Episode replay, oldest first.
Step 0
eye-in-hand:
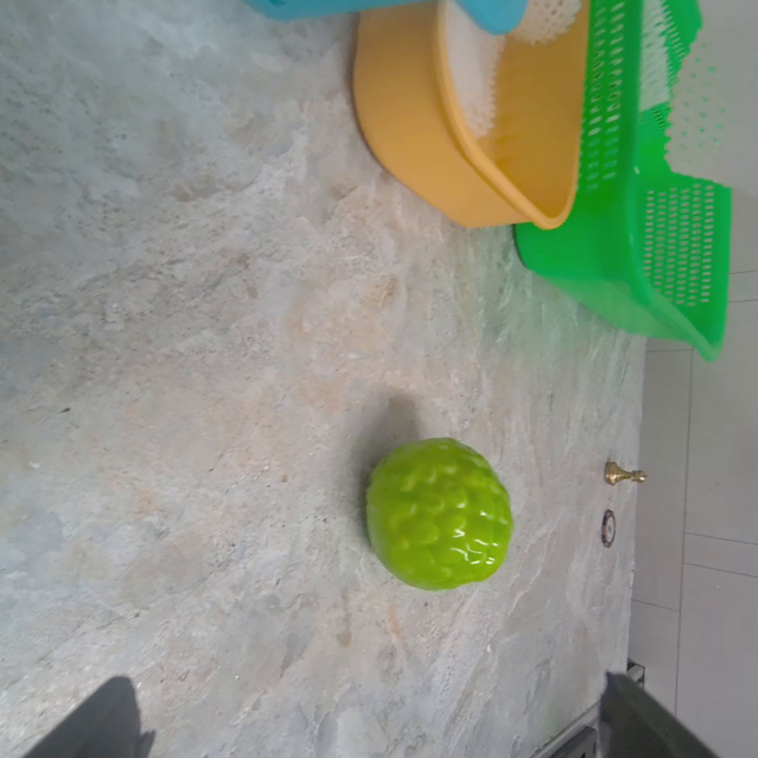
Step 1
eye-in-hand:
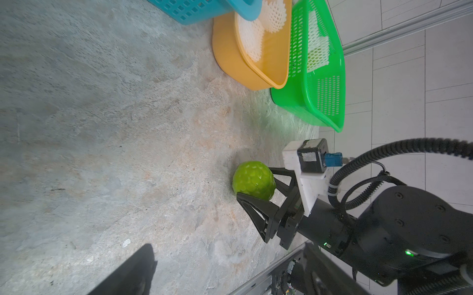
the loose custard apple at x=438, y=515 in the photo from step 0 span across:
0.071 m
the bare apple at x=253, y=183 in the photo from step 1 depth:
0.266 m
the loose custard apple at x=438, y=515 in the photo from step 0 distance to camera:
0.248 m
